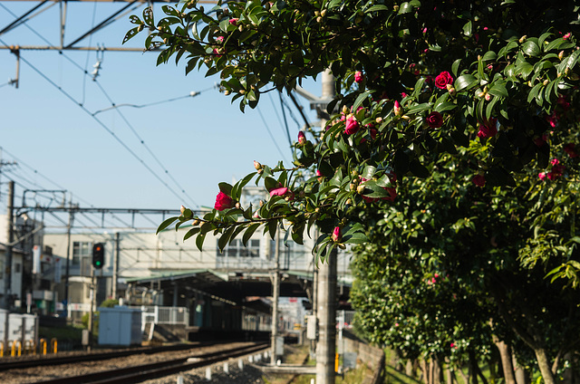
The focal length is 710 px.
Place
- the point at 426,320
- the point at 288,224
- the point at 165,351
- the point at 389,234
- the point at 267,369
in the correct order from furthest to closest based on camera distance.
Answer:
the point at 165,351, the point at 267,369, the point at 426,320, the point at 389,234, the point at 288,224

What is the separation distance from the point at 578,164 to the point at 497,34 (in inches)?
118

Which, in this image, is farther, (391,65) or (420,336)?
(420,336)

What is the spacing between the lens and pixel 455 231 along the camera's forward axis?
8477 millimetres

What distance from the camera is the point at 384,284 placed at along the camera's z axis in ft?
62.0

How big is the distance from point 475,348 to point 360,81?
11.1 m

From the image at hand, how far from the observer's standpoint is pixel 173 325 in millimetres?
60594

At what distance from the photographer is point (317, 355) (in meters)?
11.9

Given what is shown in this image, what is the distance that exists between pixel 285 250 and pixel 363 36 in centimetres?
4434

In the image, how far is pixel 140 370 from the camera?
26.6 meters

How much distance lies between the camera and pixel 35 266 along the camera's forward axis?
206 feet

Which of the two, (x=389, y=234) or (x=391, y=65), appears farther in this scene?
(x=389, y=234)

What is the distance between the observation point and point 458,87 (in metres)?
3.36

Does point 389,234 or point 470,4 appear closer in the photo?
point 470,4

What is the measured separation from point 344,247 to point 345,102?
52.6 inches

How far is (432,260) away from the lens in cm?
855

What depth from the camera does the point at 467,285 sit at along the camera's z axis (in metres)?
9.67

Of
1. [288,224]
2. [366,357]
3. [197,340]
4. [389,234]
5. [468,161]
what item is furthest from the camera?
[197,340]

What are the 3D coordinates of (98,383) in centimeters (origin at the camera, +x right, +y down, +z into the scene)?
(-530, 530, 1964)

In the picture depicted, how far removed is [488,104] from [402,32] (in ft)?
4.19

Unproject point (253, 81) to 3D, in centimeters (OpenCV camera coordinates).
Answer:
(-23, -71, 452)

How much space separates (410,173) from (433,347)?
12.9 metres

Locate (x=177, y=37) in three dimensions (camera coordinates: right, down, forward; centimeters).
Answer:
(-70, -96, 444)
